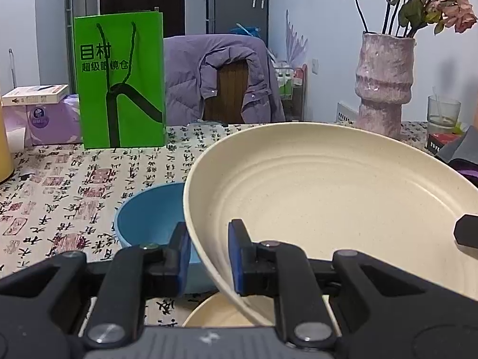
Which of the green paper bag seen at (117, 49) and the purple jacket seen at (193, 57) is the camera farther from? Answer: The purple jacket.
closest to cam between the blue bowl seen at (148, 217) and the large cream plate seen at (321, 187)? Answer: The large cream plate.
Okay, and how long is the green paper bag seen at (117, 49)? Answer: 27.5 cm.
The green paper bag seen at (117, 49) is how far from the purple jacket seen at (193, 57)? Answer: 74.5 cm.
